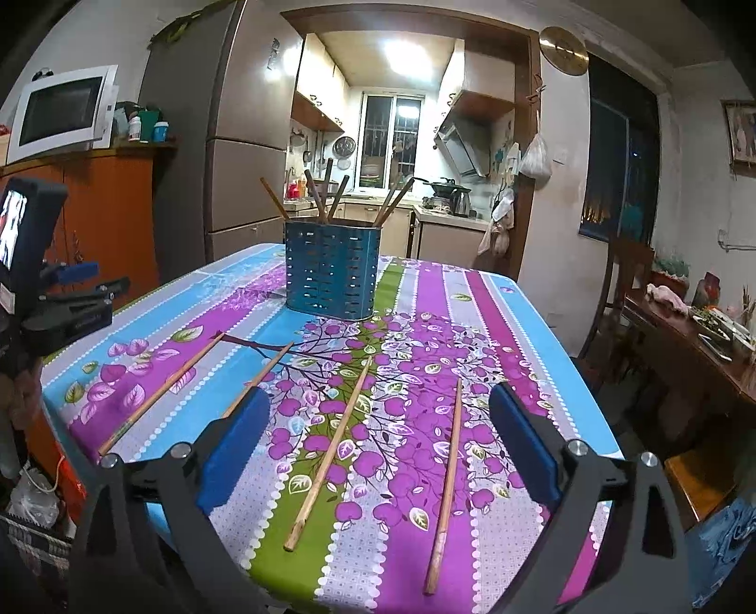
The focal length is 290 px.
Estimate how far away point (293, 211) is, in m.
1.768
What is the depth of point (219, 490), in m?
0.063
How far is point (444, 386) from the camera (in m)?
0.311
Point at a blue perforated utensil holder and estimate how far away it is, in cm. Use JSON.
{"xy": [331, 260], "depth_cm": 40.1}
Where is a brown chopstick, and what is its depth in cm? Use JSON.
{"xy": [437, 555], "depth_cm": 13.4}
